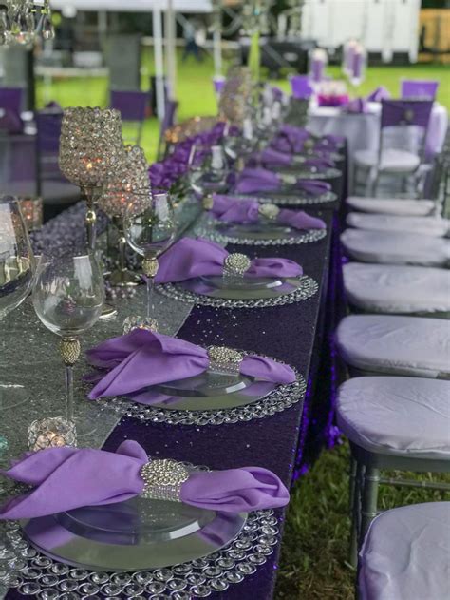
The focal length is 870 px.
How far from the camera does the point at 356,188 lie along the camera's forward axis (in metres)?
6.56

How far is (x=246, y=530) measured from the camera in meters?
0.86

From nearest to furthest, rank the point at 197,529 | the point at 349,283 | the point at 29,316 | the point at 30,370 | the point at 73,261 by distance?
the point at 197,529
the point at 73,261
the point at 30,370
the point at 29,316
the point at 349,283

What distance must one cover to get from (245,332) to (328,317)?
1.05 metres

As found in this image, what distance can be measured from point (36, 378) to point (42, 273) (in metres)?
0.28

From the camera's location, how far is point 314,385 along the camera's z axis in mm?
2160

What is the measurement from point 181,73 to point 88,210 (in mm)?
17232

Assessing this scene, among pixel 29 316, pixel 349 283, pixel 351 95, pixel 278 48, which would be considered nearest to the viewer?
pixel 29 316

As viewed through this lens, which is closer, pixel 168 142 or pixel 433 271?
pixel 433 271

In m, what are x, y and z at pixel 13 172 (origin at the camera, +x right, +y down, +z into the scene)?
(-1.26, -0.76, 5.21)

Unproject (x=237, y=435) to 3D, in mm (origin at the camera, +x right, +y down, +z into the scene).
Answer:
(16, 166, 1064)

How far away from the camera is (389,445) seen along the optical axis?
1.55 metres

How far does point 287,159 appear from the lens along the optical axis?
334cm

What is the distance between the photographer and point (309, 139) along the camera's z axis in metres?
4.02

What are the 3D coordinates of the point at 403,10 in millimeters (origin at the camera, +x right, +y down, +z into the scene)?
(2657, -4308, 13008)

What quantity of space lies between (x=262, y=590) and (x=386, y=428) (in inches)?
33.6

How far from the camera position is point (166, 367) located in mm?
1175

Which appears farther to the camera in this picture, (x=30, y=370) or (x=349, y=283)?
(x=349, y=283)

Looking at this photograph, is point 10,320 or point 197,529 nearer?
point 197,529

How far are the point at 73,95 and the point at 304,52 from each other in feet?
14.3

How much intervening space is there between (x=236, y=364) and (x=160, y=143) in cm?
360

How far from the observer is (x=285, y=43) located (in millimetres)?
15938

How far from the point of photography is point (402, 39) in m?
13.4
